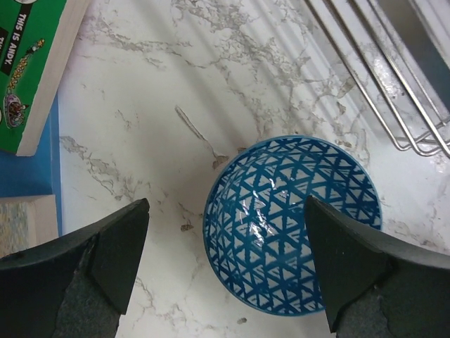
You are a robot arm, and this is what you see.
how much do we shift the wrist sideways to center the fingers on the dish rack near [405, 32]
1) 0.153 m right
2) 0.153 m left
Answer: 1) 0.153 m right
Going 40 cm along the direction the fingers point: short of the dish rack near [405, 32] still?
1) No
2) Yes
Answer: 1) No
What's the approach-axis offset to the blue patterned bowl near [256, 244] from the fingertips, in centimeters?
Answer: 1.3 cm
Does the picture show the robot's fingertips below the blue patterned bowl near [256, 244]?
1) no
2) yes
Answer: 1) no
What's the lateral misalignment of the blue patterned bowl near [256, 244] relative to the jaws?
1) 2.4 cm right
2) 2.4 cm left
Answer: 1) 2.4 cm right
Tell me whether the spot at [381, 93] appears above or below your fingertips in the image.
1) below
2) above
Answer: 2) above
